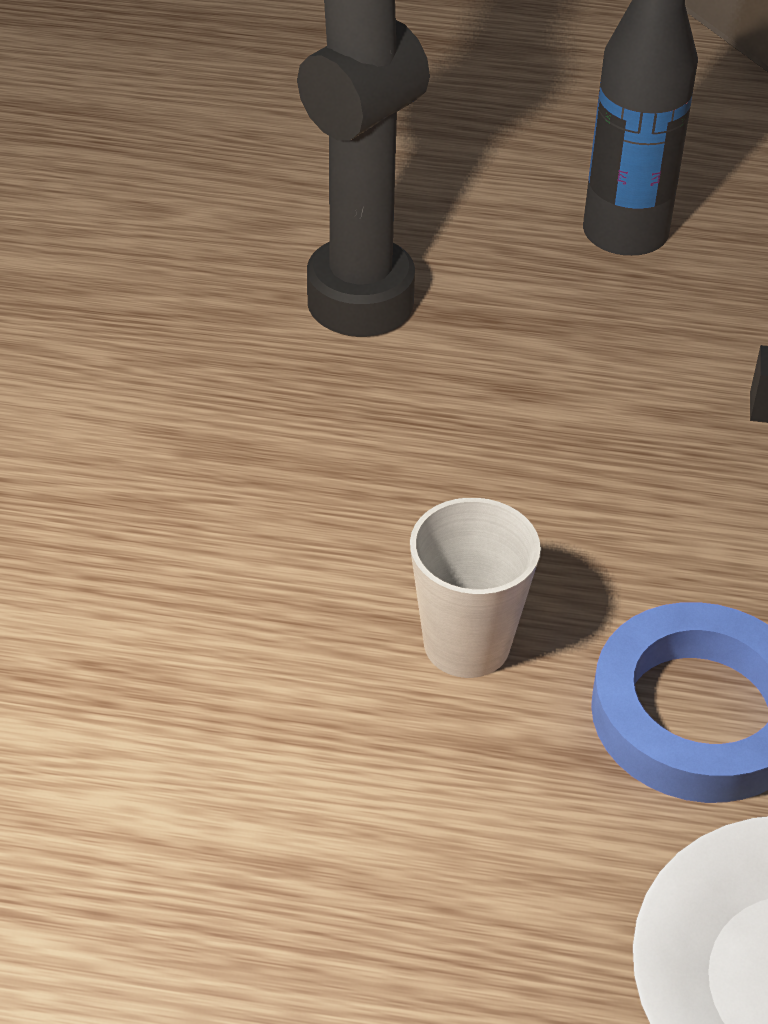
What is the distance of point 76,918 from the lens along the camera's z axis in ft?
2.934

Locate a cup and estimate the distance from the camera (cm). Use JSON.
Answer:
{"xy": [472, 560], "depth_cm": 100.6}

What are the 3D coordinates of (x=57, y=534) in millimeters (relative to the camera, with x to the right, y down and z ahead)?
(-190, 13, 1068)

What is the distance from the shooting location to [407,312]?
47.08 inches

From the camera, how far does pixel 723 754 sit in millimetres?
940

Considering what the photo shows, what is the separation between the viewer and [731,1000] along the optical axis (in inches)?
34.11

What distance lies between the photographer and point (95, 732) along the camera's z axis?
3.186 feet

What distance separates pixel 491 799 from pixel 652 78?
482 mm

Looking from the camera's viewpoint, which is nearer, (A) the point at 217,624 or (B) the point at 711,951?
(B) the point at 711,951

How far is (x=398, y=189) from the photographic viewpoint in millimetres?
1302

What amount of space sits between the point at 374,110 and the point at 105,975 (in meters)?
0.507

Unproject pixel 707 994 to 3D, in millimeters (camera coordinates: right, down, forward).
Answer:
(152, 227, 867)

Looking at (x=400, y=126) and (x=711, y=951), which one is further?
(x=400, y=126)

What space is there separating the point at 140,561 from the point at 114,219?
1.050 feet

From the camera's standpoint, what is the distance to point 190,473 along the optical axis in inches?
43.47

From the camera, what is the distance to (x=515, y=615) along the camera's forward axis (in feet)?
3.182

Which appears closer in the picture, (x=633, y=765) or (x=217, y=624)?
(x=633, y=765)

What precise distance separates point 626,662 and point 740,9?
2.045ft
